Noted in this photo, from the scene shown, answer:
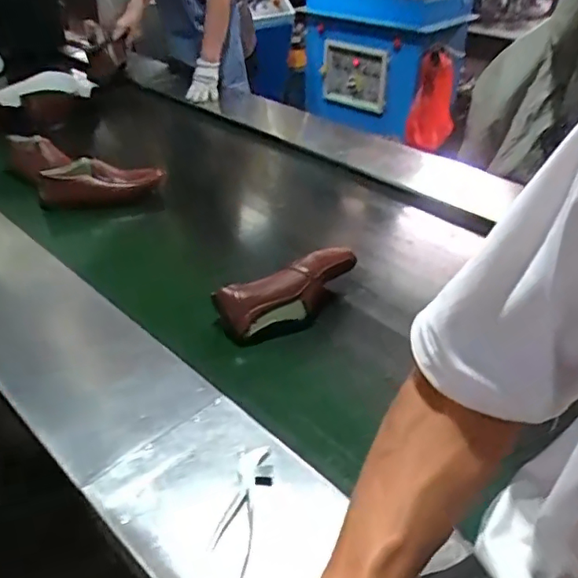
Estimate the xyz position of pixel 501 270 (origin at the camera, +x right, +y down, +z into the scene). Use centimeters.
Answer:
(13.3, -1.2, 36.0)

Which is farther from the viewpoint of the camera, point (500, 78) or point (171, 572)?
point (500, 78)

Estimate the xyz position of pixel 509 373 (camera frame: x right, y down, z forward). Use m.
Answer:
(0.141, 0.054, 0.368)

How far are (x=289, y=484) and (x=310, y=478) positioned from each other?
0.028 metres

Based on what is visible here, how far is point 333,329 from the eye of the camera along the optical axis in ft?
3.485

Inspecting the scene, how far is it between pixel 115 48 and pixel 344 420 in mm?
1806

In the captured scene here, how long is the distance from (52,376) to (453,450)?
0.660 metres

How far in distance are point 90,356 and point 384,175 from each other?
39.82 inches

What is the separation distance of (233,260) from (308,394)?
1119 millimetres

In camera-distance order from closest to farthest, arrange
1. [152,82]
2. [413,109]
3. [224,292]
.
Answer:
[224,292]
[152,82]
[413,109]

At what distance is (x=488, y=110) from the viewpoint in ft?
5.906

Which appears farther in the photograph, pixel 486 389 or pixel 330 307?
pixel 330 307

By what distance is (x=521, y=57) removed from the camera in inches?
68.90

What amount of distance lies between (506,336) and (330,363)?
693mm

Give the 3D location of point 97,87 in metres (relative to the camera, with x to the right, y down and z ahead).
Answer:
(-0.704, -0.741, 2.116)

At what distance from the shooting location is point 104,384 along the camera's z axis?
33.23 inches

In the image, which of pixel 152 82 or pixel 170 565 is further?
pixel 152 82

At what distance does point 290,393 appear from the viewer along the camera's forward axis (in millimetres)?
1016

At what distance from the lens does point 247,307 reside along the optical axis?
0.953 metres

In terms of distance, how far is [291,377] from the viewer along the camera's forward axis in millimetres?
1025

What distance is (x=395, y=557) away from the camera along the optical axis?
0.360 meters

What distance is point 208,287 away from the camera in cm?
202.5

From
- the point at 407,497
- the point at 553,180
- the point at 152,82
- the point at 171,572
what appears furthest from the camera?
the point at 152,82
